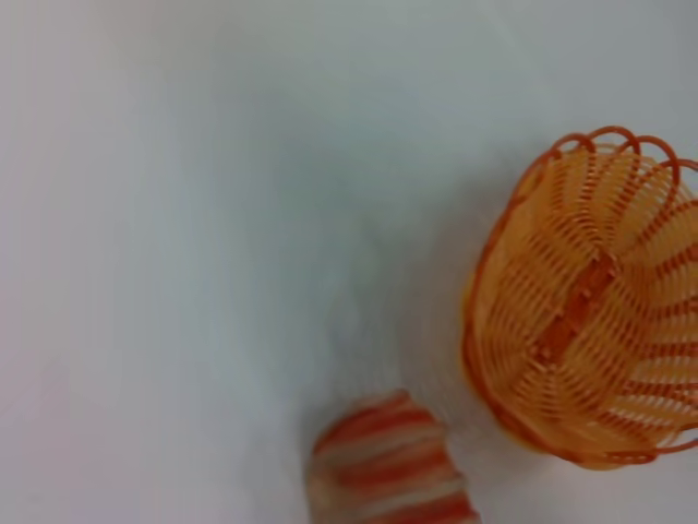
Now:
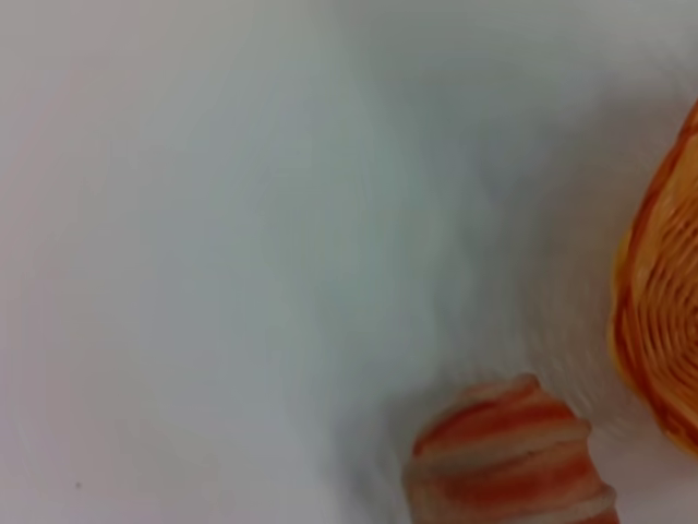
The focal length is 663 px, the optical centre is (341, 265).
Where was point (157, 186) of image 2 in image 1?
[90, 242]
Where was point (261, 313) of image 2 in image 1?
[181, 347]
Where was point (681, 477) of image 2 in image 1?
[520, 470]
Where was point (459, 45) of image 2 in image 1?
[341, 131]
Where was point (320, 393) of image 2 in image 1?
[232, 412]
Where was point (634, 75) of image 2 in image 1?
[475, 158]
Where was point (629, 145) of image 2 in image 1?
[473, 212]
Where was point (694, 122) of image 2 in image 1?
[519, 194]
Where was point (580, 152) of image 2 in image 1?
[436, 216]
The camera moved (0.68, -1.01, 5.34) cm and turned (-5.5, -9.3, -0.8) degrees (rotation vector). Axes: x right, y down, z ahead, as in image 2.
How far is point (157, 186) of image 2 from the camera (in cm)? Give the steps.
Match in image 1: (90, 242)
Lens distortion: small
Without the rotation = (90, 242) rotated by (5.5, 9.3, 0.8) degrees = (206, 178)
Shift in x = 206 - 157 = 49 px
Pixels from centre = 206 - 341 = -135 px
Depth = (focal length × move right - pixels from centre × move ahead) / shift = (663 × 0.68 - (-135) × 5.34) / 49 = (450.84 - (-720.9)) / 49 = 1171.74 / 49 = 23.9 cm
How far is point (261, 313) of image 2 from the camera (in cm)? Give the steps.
Match in image 1: (181, 347)
Lens distortion: small
Without the rotation = (181, 347) rotated by (5.5, 9.3, 0.8) degrees = (292, 280)
Shift in y = 280 - 313 = -33 px
Pixels from centre = 280 - 265 = 15 px
Depth = (focal length × move down - pixels from centre × move ahead) / shift = (663 × (-1.01) - 15 × 5.34) / (-33) = (-669.63 - 80.1) / (-33) = -749.73 / (-33) = 22.7 cm
